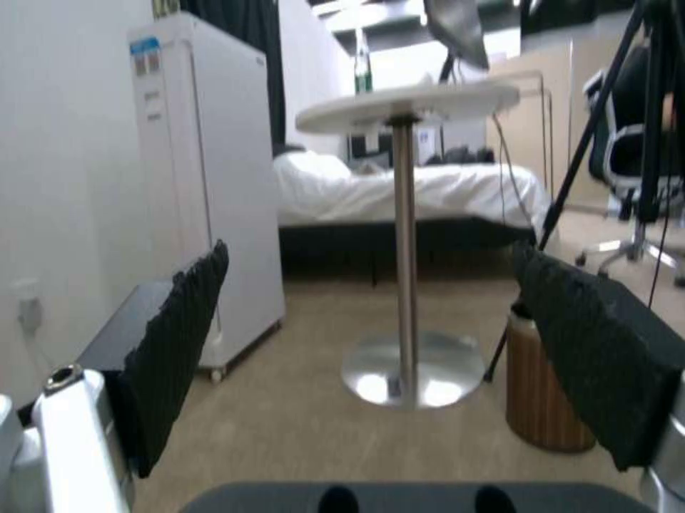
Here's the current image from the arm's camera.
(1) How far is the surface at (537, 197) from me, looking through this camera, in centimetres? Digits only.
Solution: 201.6
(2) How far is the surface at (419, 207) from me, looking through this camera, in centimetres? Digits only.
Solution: 225.4
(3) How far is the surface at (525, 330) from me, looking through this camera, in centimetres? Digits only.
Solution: 91.7
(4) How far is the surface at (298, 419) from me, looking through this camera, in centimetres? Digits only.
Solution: 113.3
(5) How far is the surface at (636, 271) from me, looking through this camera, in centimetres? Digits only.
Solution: 210.7
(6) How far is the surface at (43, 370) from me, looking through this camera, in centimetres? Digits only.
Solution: 128.9
